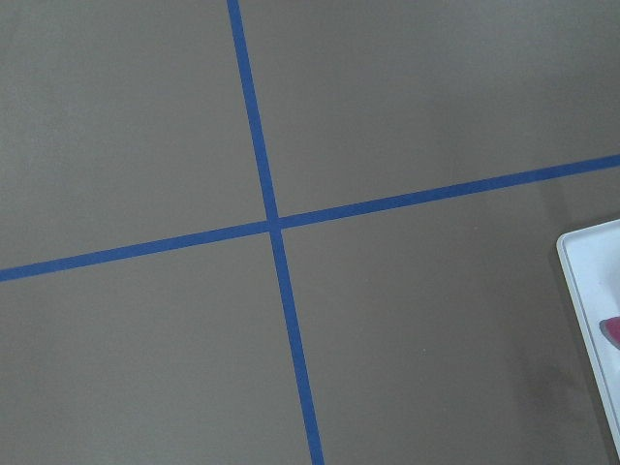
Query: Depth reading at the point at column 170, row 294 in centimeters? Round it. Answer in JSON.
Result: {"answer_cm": 38}
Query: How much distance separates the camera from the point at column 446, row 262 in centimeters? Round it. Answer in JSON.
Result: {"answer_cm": 38}
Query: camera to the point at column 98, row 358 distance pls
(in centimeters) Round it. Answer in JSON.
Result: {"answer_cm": 37}
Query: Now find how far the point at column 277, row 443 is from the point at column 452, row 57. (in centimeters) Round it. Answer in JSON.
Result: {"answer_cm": 36}
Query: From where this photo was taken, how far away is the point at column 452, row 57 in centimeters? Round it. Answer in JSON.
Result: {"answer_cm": 39}
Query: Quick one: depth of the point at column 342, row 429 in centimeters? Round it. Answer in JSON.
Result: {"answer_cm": 37}
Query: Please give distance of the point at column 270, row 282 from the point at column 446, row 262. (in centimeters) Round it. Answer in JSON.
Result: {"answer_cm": 15}
